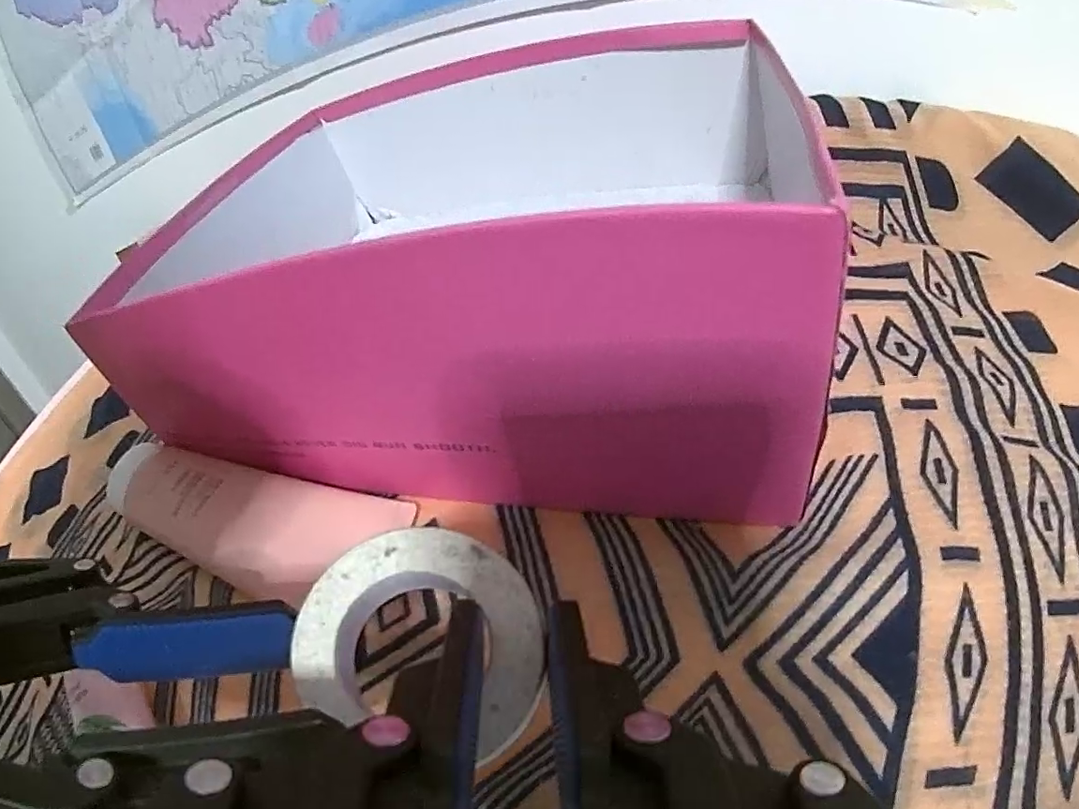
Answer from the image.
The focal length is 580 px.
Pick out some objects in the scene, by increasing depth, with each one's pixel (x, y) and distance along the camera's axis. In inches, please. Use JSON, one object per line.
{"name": "pink cardboard box", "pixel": [600, 271], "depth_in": 4.4}
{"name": "pink cosmetic tube", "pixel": [266, 535], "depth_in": 7.8}

